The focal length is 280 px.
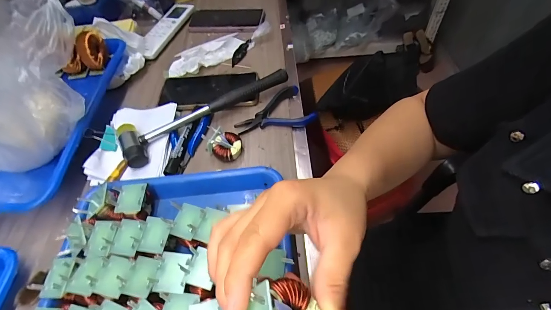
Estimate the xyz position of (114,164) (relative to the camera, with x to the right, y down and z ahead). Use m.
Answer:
(-0.226, 0.013, 0.398)

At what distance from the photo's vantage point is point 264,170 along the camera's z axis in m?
0.351

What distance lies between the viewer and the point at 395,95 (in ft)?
2.413

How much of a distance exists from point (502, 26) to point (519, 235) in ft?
4.646

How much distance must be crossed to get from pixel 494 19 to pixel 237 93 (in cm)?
134.8

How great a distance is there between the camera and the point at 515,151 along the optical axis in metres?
0.195

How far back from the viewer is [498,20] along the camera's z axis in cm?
119.1

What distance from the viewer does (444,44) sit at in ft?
4.541

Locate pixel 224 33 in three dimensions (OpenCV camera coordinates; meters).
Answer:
(-0.105, -0.253, 0.586)

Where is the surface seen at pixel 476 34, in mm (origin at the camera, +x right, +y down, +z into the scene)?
(898, -537, 1262)

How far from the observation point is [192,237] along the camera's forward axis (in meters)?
0.291

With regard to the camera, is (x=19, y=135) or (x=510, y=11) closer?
(x=19, y=135)

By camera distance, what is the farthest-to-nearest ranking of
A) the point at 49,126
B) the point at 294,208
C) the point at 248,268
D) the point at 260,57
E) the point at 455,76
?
the point at 260,57 → the point at 49,126 → the point at 455,76 → the point at 294,208 → the point at 248,268

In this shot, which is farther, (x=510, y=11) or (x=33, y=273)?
(x=510, y=11)

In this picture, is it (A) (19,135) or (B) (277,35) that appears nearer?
(A) (19,135)

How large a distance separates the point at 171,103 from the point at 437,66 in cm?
142.3

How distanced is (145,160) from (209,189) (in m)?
0.103

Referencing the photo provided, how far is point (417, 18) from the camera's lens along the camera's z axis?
1426mm

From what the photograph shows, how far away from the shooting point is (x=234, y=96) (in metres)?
0.428

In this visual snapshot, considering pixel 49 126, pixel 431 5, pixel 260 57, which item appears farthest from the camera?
pixel 431 5

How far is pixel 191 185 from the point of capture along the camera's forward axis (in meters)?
0.355

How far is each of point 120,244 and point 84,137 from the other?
18.9 cm

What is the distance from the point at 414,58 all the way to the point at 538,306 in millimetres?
630
